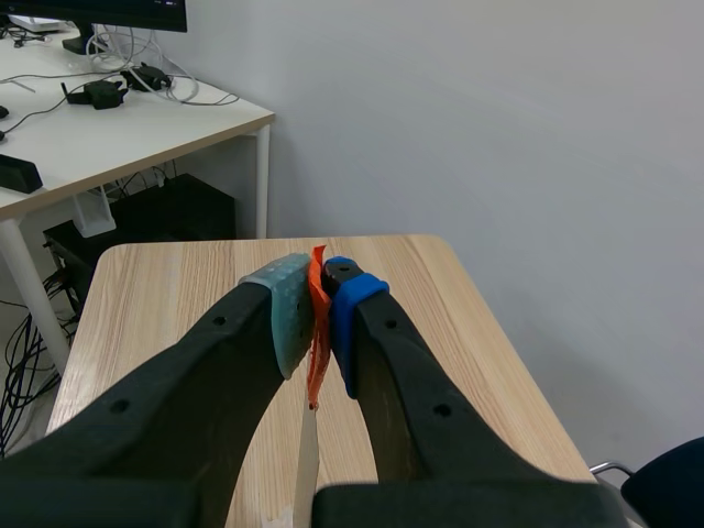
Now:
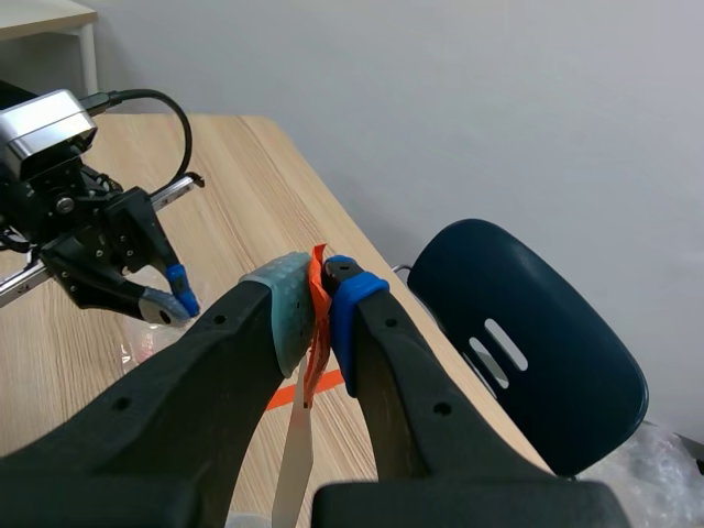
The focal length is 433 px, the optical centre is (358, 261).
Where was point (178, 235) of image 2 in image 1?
[325, 427]
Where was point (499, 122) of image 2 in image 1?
out of view
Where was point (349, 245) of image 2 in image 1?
[547, 456]
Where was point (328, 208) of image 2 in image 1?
[515, 384]
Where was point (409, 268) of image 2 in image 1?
[627, 473]
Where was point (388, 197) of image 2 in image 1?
[578, 325]
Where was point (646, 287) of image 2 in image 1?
out of view
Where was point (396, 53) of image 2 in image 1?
[610, 160]
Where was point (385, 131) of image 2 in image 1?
[583, 249]
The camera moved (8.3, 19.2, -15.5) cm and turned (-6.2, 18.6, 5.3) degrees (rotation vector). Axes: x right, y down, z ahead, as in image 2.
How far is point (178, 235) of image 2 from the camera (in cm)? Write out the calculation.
Same point in image 1: (325, 427)
Lens distortion: small
With the camera's turn undone = (325, 427) rotated by (6.2, -18.6, -5.3) degrees = (193, 394)
Shift in y = 394 - 235 = 159 px
Pixels from centre = 394 - 261 = 133 px
Depth = (focal length × move down - pixels from centre × move ahead) / shift = (433 × 19.2 - 133 × (-15.5)) / 159 = (8313.6 - (-2061.5)) / 159 = 10375.1 / 159 = 65.3 cm
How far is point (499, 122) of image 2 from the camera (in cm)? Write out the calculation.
Same point in image 1: out of view, so can't triangulate
Depth by eye ≈ 105.4 cm
